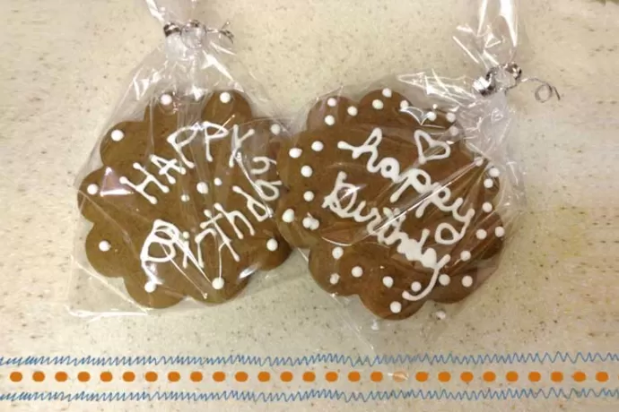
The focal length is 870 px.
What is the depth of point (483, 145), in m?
0.39
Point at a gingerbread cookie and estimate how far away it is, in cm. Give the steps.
Location: (390, 203)
Edge pixels: (306, 126), (478, 284)
Size in pixels = √((478 - 306)² + (284 - 126)²) = 234 px
Real size ≈ 10.2 cm
Depth = focal length · real size / size in pixels = 870 · 10.2 / 234 = 37.9 cm
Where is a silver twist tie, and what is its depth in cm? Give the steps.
Location: (511, 81)
Edge pixels: (475, 81), (558, 90)
Size in pixels = √((558 - 475)² + (90 - 81)²) = 83 px
Real size ≈ 3.7 cm
Depth = focal length · real size / size in pixels = 870 · 3.7 / 83 = 38.8 cm
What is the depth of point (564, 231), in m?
0.40
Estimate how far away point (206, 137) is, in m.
0.39
